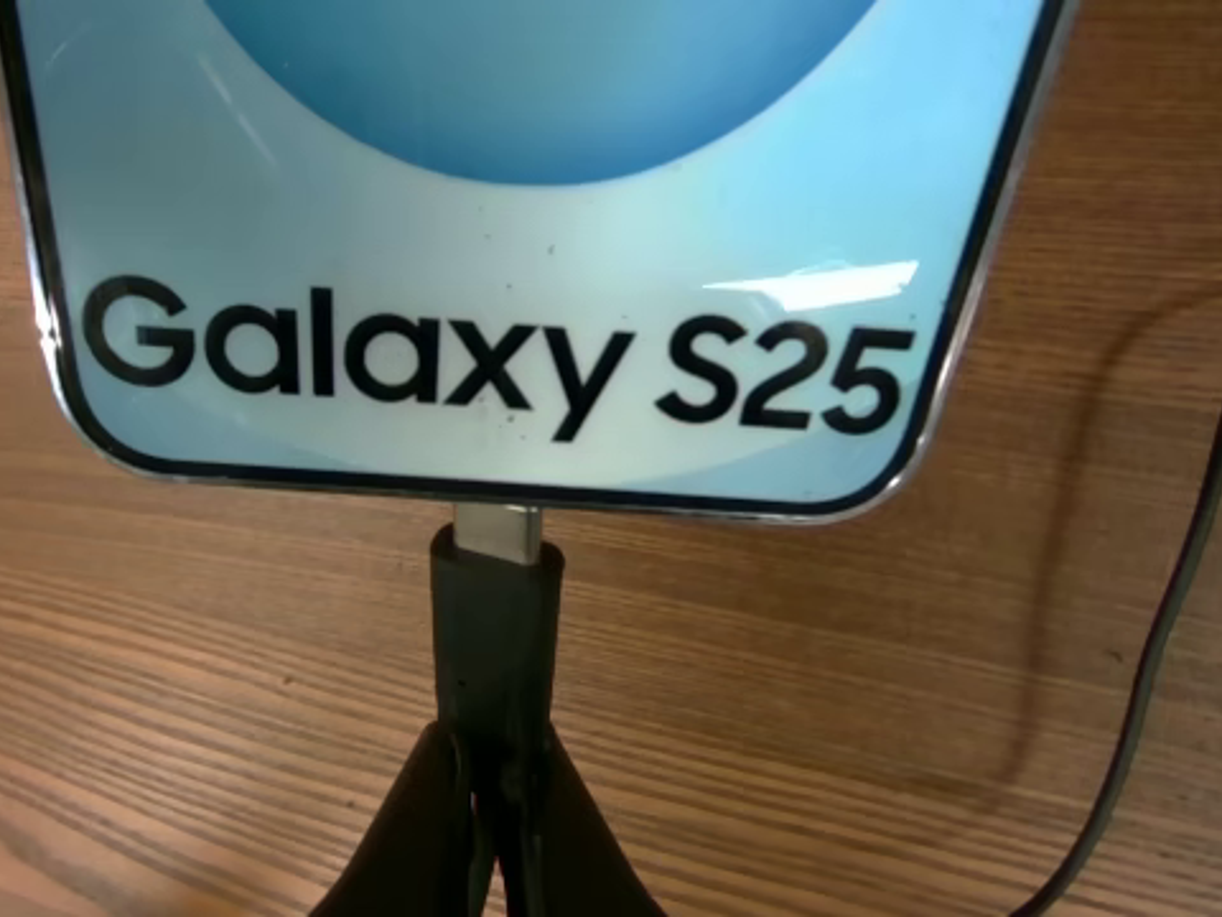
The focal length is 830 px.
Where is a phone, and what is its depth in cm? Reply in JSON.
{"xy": [540, 253], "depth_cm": 5.7}
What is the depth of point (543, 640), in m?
0.08
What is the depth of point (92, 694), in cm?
35.6
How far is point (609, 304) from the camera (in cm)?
5.8
